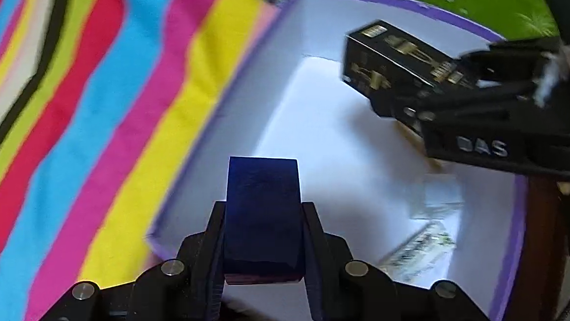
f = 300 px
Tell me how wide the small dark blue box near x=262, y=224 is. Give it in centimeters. 2.7
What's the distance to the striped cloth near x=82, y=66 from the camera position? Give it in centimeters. 28.2
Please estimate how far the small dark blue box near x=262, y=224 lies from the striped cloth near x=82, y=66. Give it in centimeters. 28.4
